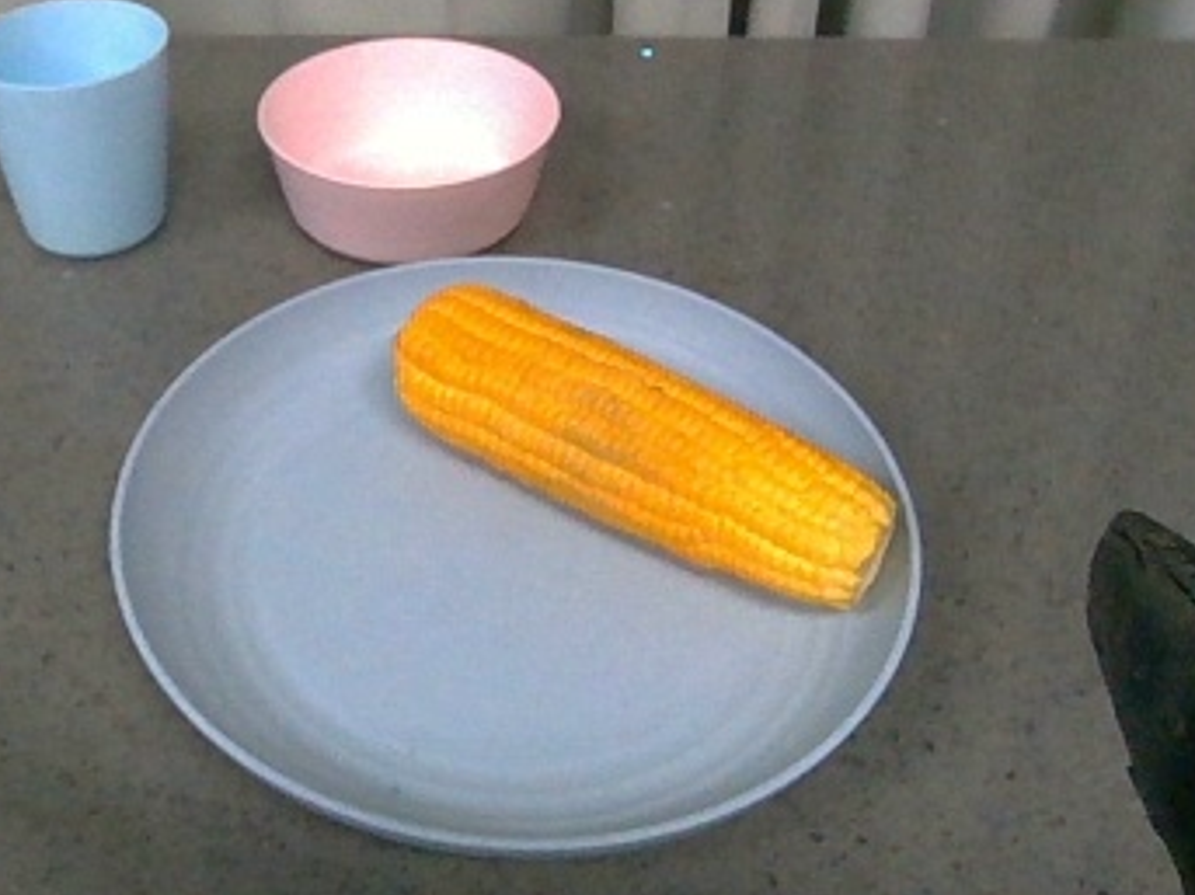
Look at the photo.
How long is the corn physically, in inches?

6.1 inches, roughly.

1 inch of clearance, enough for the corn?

nope

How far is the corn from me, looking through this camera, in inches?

Roughly 16.0 inches from the viewpoint.

